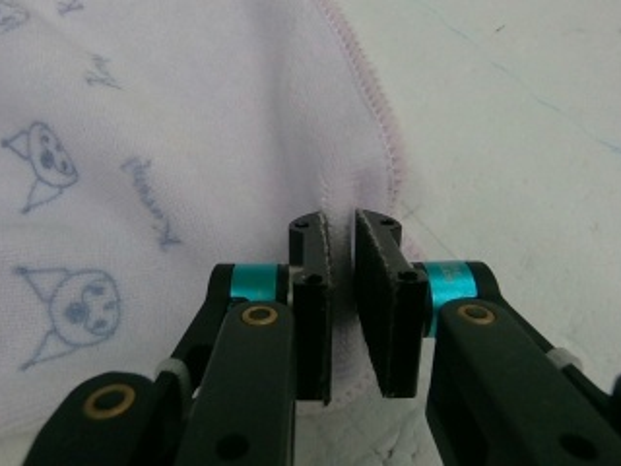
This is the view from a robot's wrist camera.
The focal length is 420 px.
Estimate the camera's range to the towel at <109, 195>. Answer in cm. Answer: 10.6cm
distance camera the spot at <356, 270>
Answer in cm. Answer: 9.4cm
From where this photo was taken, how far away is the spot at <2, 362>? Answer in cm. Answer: 9.1cm
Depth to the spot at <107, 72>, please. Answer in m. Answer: 0.125m
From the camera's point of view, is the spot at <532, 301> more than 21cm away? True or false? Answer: False
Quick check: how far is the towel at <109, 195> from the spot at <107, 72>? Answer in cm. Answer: 4.5cm
